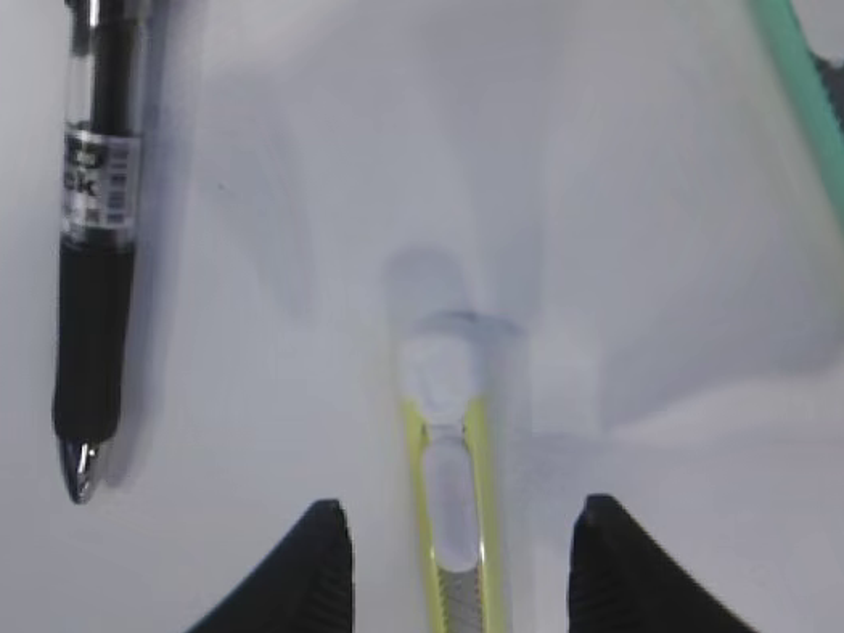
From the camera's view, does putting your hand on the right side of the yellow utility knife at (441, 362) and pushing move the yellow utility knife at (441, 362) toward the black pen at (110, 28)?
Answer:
Yes.
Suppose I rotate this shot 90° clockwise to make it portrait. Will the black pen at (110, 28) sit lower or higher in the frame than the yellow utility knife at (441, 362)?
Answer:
Higher.
